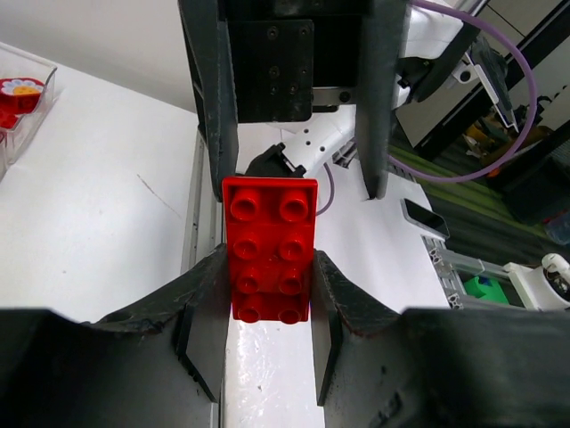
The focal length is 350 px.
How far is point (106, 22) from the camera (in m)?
0.61
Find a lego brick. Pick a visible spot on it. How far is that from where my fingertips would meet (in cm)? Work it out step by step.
Where the fingertips would meet: at (270, 256), depth: about 14.9 cm
Lego brick: at (270, 211), depth: about 12.4 cm
Forward = object depth - fingertip depth = 12.4 - 14.9 = -2.5 cm
Right of the fingertips: about 0.1 cm
Down from the fingertips: about -1.9 cm
Total distance = sqrt(forward^2 + right^2 + down^2) = sqrt((-2.5)^2 + 0.1^2 + (-1.9)^2) = 3.1 cm
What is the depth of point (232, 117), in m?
0.14
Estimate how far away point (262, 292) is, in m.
0.14
